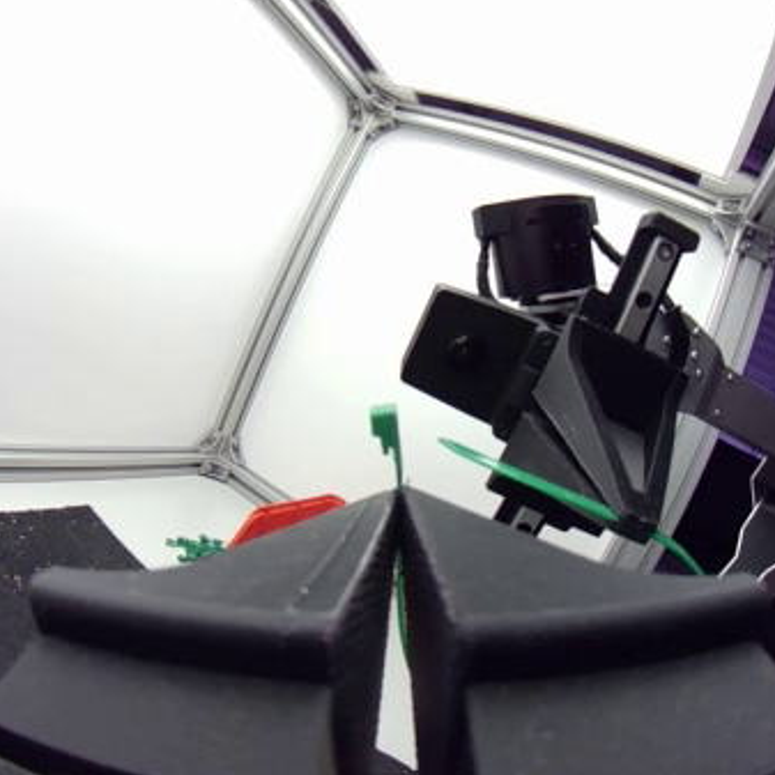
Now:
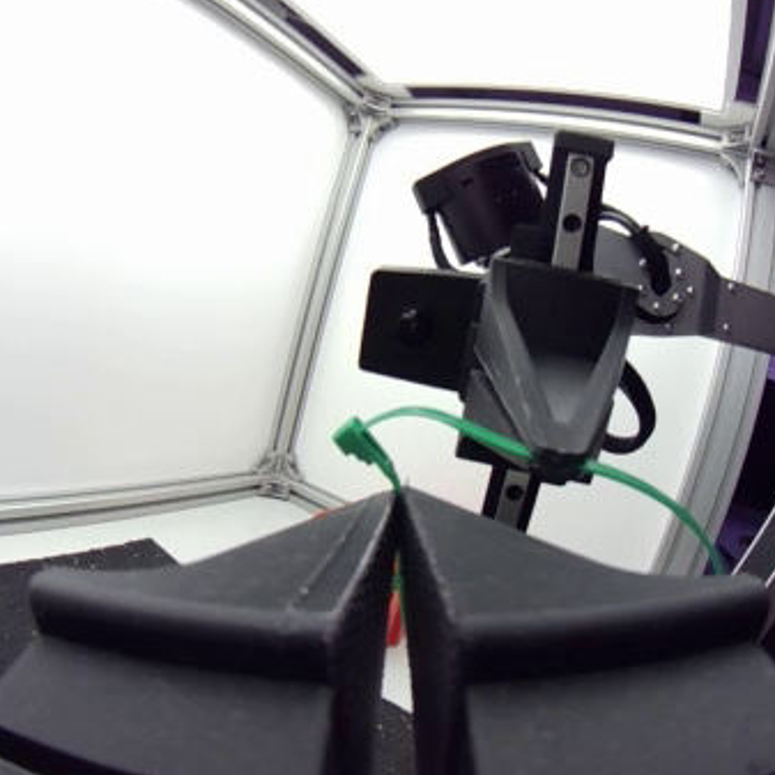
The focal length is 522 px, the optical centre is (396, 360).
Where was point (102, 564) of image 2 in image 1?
[40, 527]
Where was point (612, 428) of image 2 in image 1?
hidden
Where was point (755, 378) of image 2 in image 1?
[705, 441]
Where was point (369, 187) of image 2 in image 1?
[357, 183]
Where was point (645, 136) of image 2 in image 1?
[641, 187]
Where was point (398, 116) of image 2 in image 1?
[400, 119]
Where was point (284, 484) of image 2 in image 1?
[224, 466]
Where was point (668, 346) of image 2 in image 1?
hidden
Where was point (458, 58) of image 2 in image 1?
[474, 75]
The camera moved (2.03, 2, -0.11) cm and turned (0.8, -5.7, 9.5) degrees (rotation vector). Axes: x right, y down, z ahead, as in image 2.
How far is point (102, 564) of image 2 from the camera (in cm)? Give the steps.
Match in image 1: (40, 527)
Lens distortion: too large to triangulate
Depth by eye ≈ 51.4 cm
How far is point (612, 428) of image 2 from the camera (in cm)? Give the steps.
Match in image 1: hidden, so can't triangulate
Depth by eye ≈ 73.0 cm
